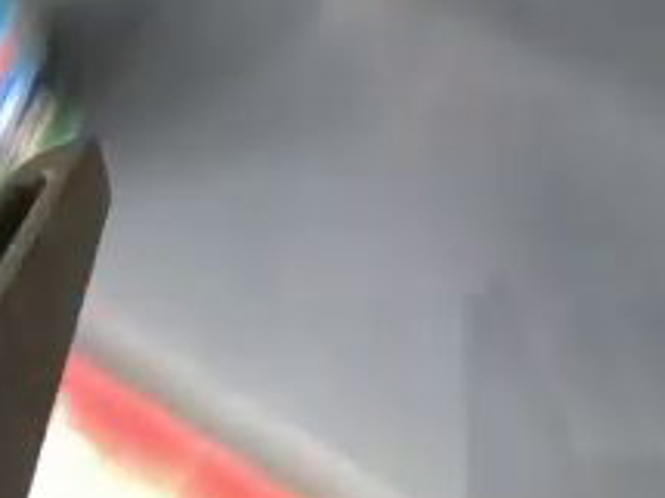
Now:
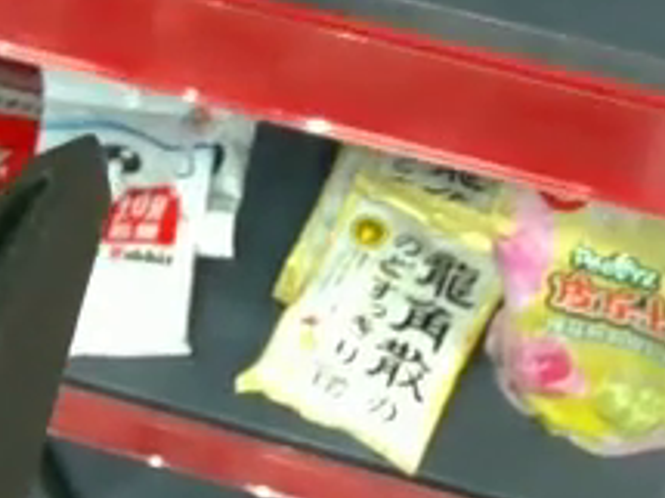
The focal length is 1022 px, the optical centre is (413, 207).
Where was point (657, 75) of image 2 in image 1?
out of view
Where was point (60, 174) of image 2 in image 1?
on the gripper
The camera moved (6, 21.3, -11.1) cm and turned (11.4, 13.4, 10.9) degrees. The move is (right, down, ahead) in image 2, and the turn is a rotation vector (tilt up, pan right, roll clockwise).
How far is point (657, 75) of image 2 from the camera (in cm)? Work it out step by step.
Match in image 1: out of view, so can't triangulate
Depth ≈ 29.7 cm
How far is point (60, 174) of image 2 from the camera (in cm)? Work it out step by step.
Match in image 1: it moves with the camera, so can't triangulate
Depth ≈ 11.1 cm
